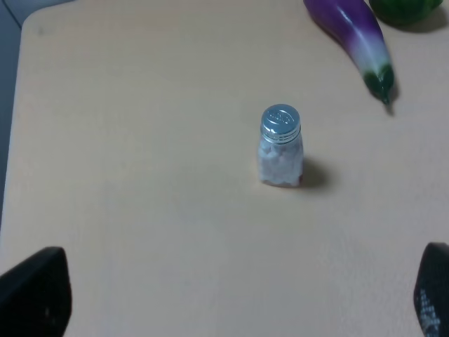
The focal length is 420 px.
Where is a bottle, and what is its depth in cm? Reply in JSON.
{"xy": [281, 151], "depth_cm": 34.5}
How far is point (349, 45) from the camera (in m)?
0.462
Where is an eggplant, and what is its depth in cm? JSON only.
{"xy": [349, 21], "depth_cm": 45.4}
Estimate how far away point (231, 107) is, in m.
0.452
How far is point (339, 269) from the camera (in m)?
0.351
